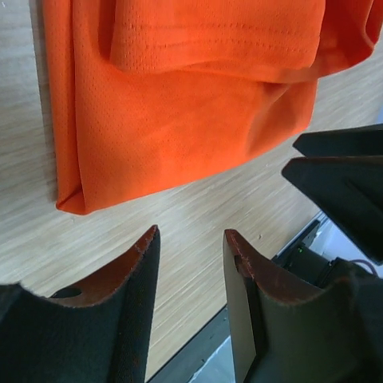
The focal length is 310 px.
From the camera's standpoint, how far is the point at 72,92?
0.417ft

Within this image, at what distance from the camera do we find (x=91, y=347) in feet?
0.183

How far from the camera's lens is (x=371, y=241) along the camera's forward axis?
184 mm

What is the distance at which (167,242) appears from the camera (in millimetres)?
251

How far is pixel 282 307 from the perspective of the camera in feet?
0.163

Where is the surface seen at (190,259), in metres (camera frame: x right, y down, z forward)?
(-0.001, 0.064, 0.294)

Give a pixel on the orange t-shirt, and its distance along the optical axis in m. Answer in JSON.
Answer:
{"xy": [184, 120], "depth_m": 0.171}

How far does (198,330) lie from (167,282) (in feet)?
0.534

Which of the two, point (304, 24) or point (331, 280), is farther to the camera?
point (331, 280)

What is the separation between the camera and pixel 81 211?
0.500 ft

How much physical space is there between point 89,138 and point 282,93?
0.154 m

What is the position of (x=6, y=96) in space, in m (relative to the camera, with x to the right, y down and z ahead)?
(-0.069, -0.035, 0.118)

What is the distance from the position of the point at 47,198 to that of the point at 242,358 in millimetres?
114

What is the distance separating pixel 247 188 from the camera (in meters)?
0.315

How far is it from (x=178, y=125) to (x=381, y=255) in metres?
0.138

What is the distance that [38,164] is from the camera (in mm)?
139

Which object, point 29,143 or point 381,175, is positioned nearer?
point 29,143

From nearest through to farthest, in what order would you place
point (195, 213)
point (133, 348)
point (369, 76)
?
point (133, 348) → point (195, 213) → point (369, 76)
